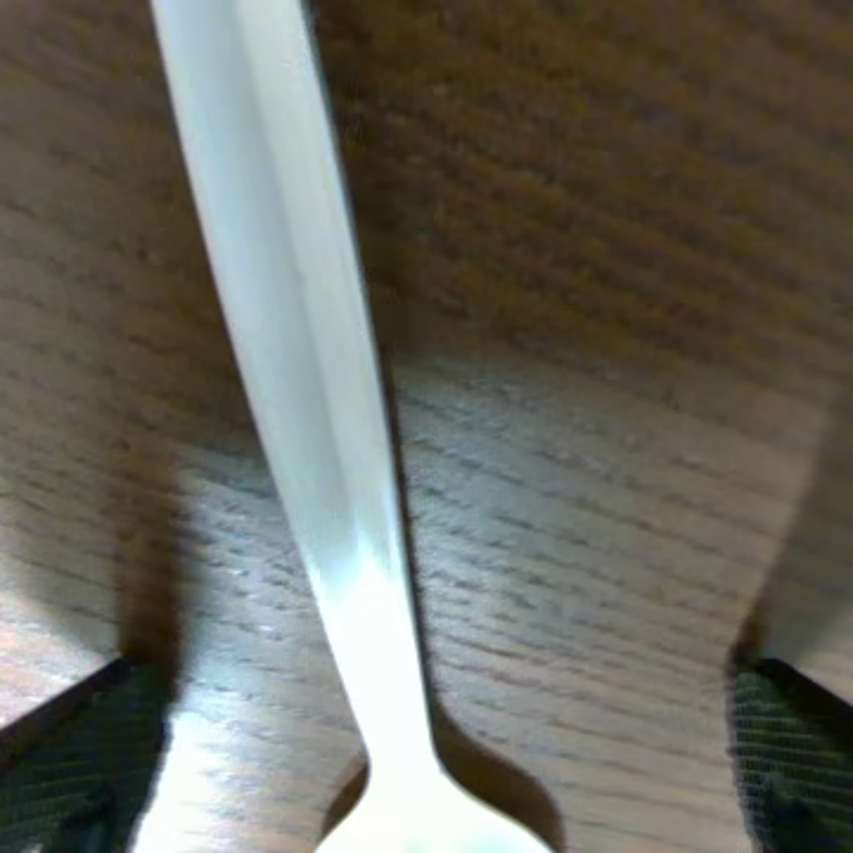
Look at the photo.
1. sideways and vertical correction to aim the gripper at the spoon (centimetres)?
1.5 centimetres left; 7.3 centimetres up
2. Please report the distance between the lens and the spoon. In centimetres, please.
Approx. 5.8 centimetres
